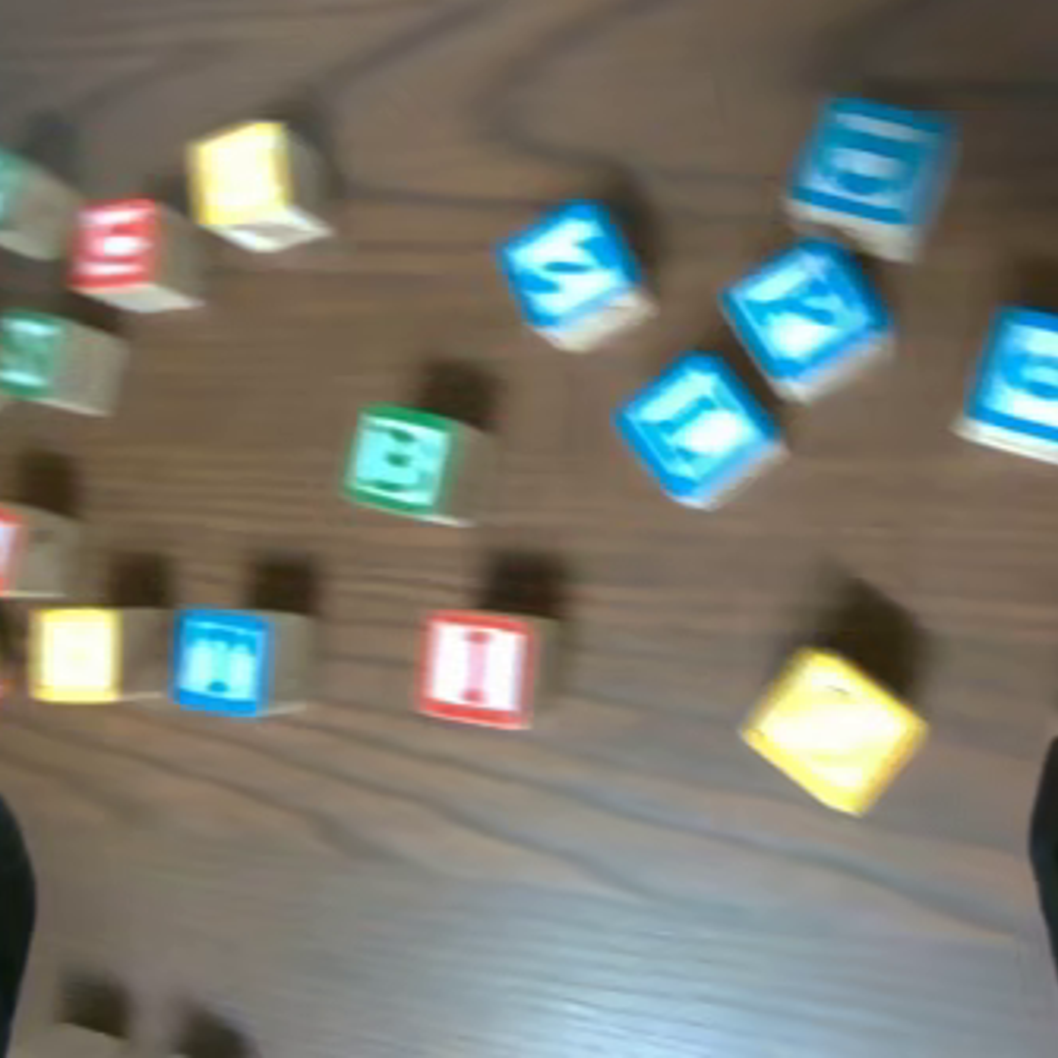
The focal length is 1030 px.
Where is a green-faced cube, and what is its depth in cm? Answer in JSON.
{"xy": [415, 462], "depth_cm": 29.9}
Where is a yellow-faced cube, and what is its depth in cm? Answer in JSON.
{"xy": [835, 727], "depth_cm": 25.2}
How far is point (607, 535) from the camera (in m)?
0.308
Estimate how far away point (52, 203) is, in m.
0.386
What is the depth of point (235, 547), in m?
0.354
